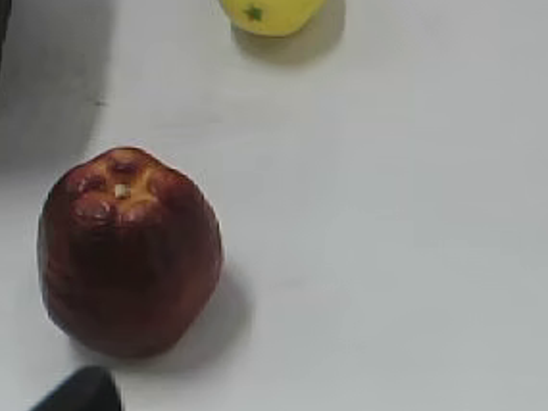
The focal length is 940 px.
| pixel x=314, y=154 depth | 45.1 centimeters. |
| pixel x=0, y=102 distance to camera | 48.0 centimeters. |
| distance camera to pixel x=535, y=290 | 39.6 centimeters. |
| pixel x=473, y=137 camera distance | 45.5 centimeters. |
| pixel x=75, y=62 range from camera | 49.6 centimeters. |
